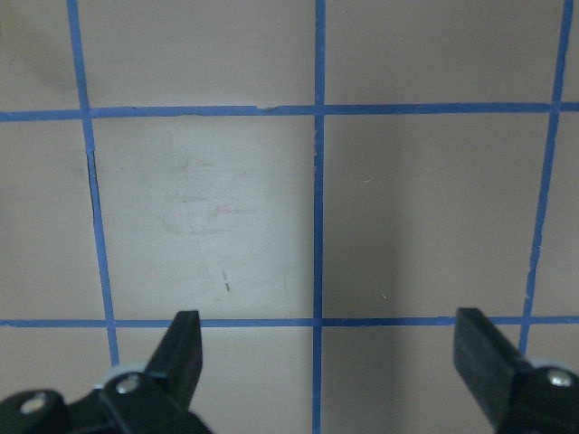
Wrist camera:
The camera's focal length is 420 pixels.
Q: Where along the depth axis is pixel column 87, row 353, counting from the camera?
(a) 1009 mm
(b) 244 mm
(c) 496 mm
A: c
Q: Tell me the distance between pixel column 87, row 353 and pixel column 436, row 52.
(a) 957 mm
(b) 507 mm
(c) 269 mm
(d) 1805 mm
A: b
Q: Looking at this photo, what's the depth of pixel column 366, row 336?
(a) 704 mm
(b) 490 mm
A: b
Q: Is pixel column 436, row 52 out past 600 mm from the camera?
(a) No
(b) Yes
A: a
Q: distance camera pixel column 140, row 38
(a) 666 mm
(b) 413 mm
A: b
